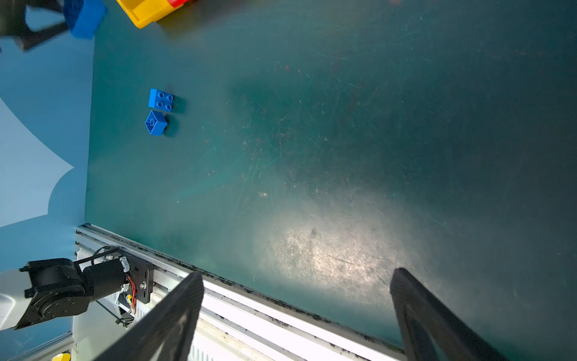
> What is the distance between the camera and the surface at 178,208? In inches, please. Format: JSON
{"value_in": 14.3}
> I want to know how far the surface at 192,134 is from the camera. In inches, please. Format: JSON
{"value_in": 13.8}
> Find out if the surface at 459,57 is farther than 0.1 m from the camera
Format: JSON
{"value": true}
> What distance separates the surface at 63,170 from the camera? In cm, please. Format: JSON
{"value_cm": 56.6}
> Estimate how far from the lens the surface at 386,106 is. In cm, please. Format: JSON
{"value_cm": 20.6}
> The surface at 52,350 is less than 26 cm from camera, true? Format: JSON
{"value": false}
